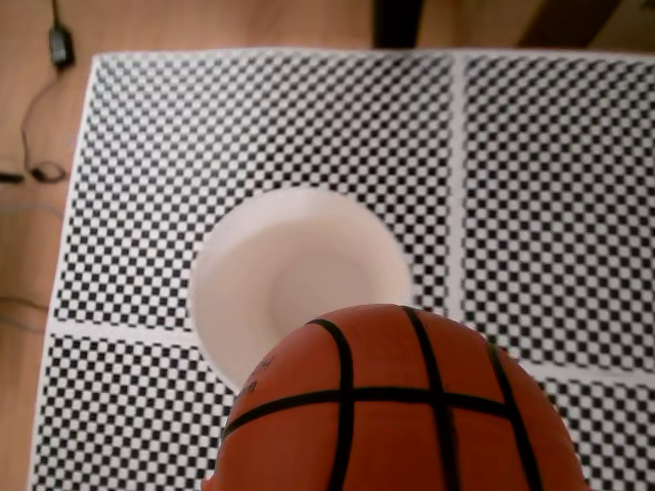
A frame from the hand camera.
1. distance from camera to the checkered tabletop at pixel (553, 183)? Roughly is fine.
0.24 m.
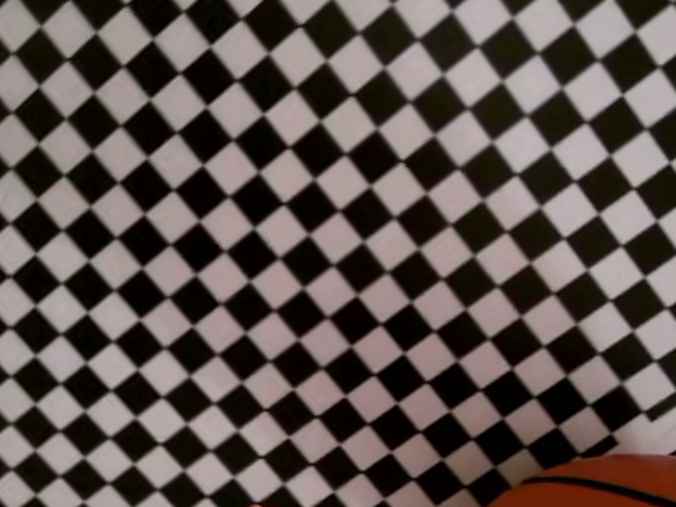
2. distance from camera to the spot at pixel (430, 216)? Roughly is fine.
0.12 m.
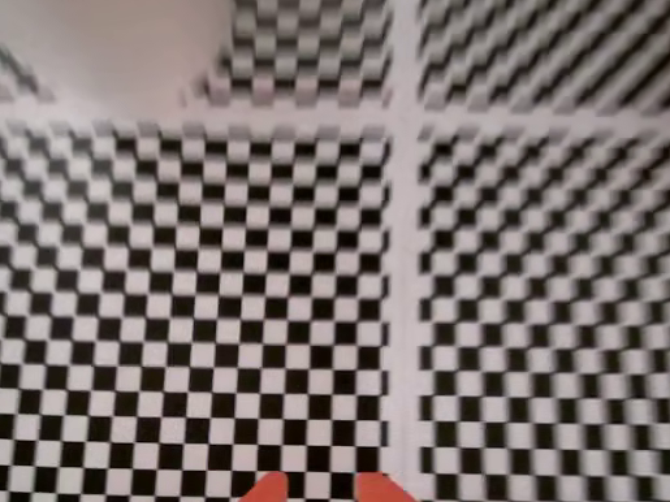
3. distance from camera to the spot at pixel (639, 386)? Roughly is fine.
0.14 m.
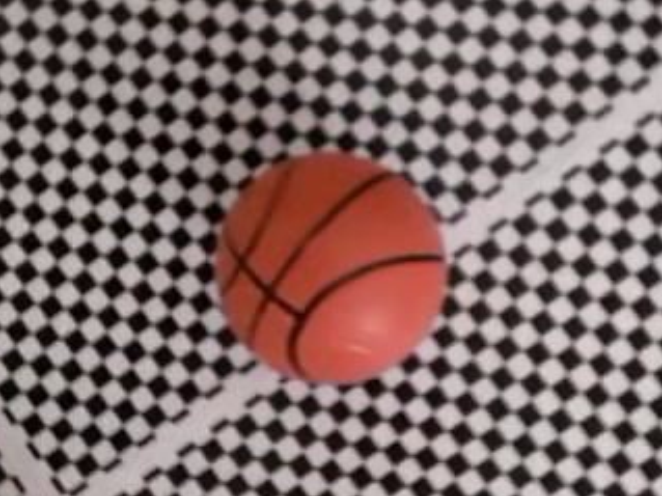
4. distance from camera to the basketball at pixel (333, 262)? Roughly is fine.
0.17 m.
